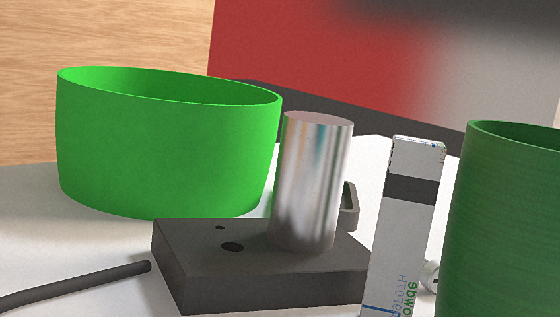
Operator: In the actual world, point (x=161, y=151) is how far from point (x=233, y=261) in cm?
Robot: 8.8 centimetres.
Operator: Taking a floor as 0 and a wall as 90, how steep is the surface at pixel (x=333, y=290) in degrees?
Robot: 90°.
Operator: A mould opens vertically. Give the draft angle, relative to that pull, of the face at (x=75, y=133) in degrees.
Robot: 2°.
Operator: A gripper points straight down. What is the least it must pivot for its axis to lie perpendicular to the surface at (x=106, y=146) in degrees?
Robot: 87°.
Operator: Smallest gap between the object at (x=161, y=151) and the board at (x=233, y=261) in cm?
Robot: 3.3 centimetres.
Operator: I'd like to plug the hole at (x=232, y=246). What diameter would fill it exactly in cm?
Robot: 1.0 centimetres.
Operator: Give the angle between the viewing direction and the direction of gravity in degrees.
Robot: 77°.
